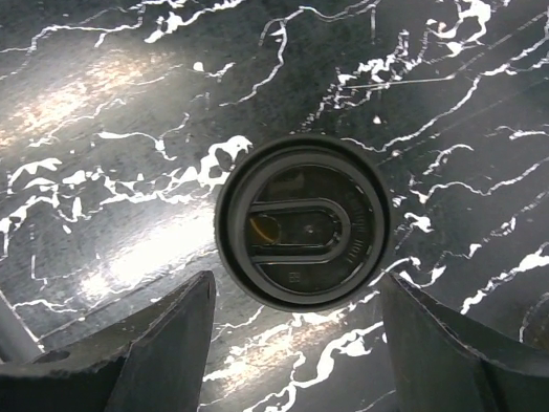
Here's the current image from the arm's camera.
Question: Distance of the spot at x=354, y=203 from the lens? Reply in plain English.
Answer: It's 187 mm away.

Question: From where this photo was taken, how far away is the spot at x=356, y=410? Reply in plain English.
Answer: Roughly 318 mm.

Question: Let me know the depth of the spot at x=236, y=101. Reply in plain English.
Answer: About 282 mm.

